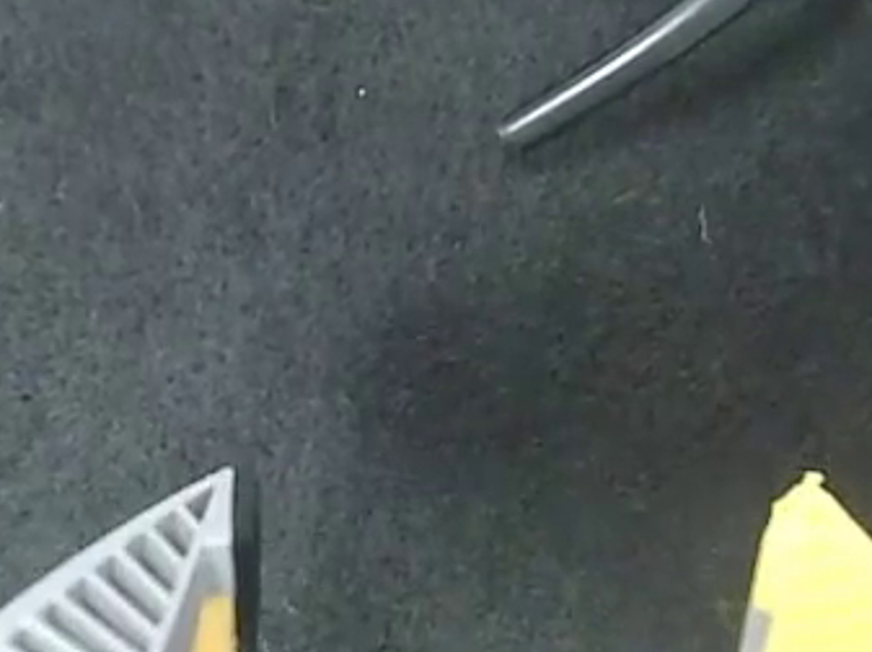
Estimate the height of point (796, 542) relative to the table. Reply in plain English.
Its height is 4.3 centimeters.
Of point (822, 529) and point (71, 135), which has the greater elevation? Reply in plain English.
Point (822, 529) is higher.
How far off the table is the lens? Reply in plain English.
The camera is at 14.8 centimeters.
